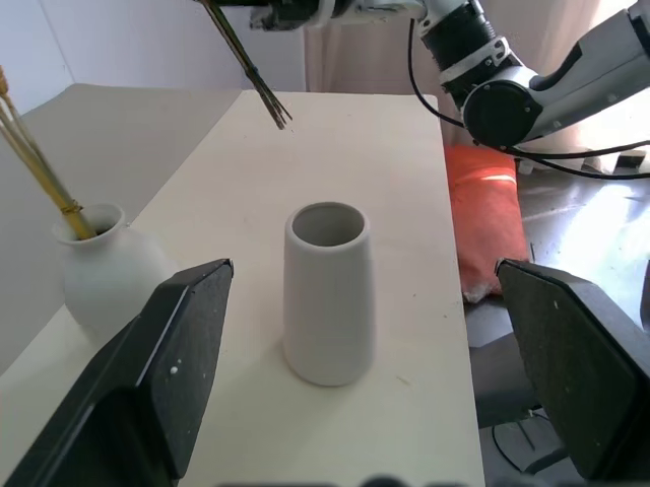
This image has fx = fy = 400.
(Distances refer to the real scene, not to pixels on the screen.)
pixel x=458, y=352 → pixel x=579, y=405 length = 28.2 cm
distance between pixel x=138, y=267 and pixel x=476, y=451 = 26.9 cm
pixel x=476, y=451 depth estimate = 27.6 cm
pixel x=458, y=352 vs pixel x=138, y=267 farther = Pixel x=458, y=352
